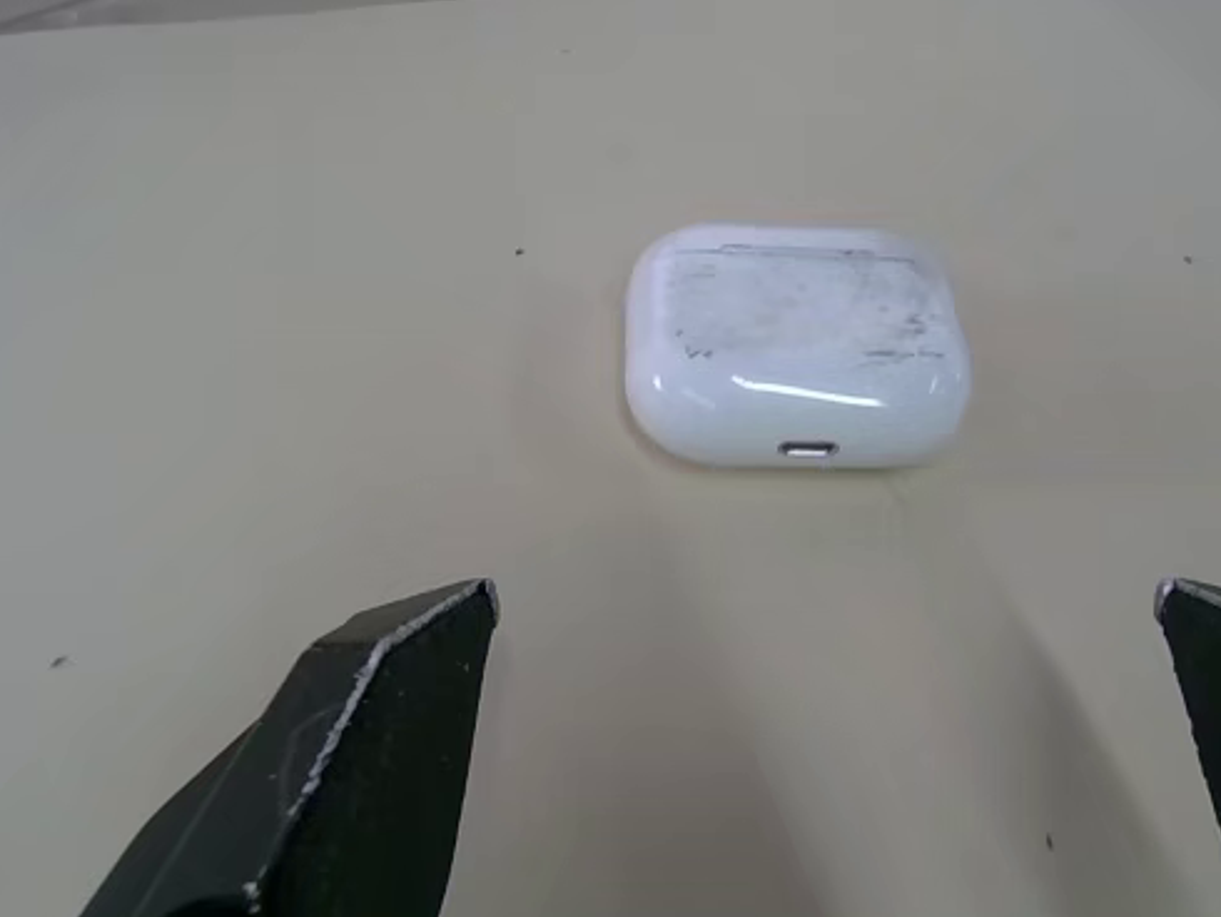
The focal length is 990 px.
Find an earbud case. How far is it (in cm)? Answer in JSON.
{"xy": [796, 347], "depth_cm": 14.1}
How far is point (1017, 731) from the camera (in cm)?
12.3
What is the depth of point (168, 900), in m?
0.057
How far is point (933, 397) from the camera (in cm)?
14.3
